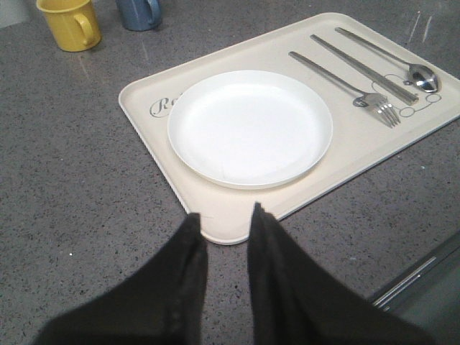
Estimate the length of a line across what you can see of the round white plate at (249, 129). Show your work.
Physical span ≈ 18.0 cm
Opposite edges: (168, 129), (332, 129)
Apparent span = 332 − 168 = 164 px
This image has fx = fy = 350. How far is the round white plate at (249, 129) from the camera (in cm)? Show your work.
Distance = focal length × physical span ÷ apparent span = 350 × 18.0 ÷ 164 = 38.4 cm
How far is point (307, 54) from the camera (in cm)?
50.0
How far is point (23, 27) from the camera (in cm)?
58.3
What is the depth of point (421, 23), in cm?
54.2
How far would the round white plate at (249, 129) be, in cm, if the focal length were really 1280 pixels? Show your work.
Distance = focal length × physical span ÷ apparent span = 1280 × 18.0 ÷ 164 = 140.5 cm
